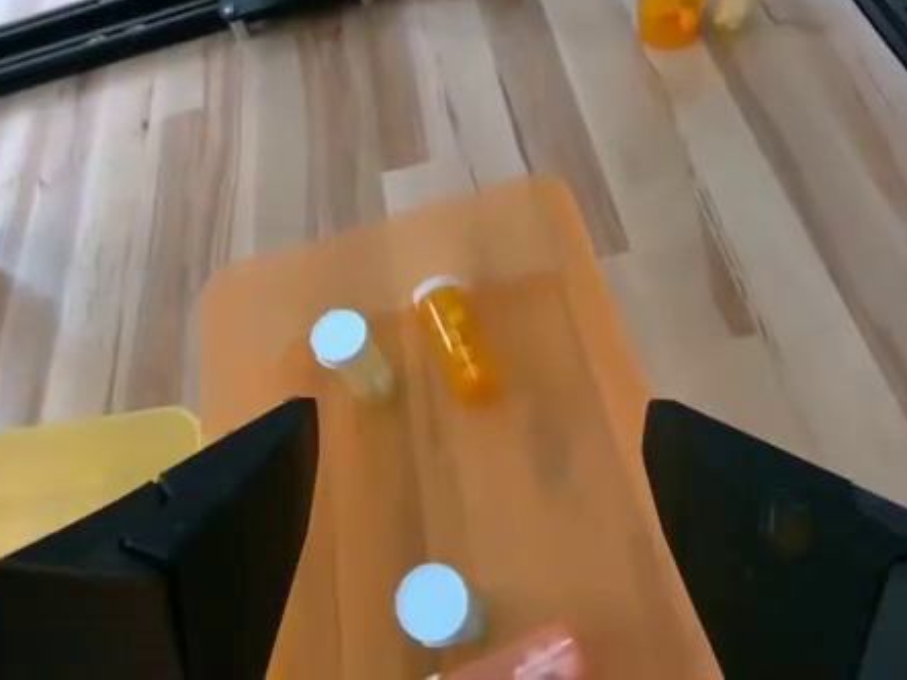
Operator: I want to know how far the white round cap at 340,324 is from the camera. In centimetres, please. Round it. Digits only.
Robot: 30
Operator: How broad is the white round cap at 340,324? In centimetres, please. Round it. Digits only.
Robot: 3
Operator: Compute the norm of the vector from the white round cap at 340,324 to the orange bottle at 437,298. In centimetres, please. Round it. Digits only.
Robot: 7
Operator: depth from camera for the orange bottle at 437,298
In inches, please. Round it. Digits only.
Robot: 14
